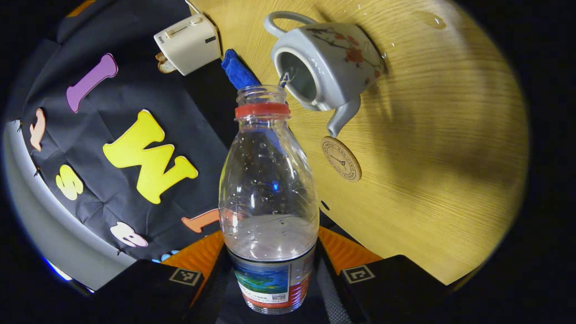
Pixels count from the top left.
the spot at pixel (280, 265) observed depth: 0.084 meters
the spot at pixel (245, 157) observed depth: 0.087 meters
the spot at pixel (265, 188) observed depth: 0.083 meters
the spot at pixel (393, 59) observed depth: 0.113 meters
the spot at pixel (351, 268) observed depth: 0.071 meters
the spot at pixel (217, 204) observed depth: 0.638 meters
